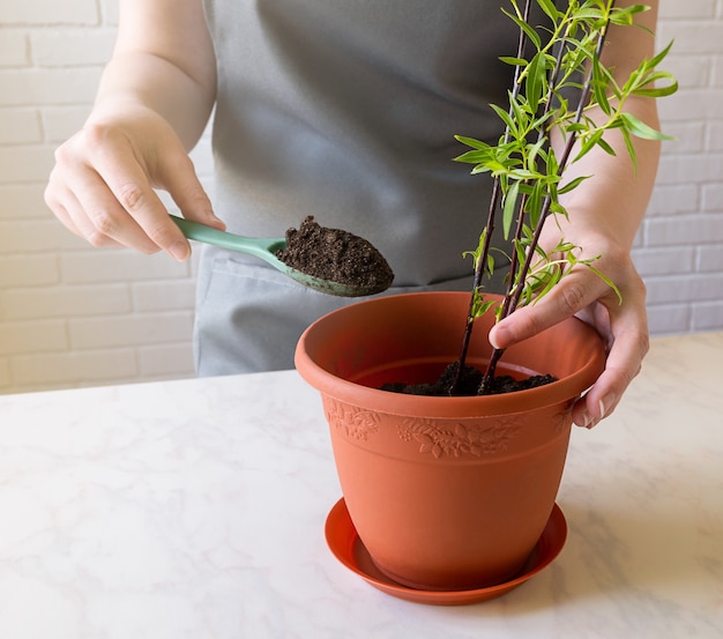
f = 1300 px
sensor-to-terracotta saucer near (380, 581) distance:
951 mm
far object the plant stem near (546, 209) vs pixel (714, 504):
pixel (714, 504)
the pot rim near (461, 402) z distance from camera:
863 mm
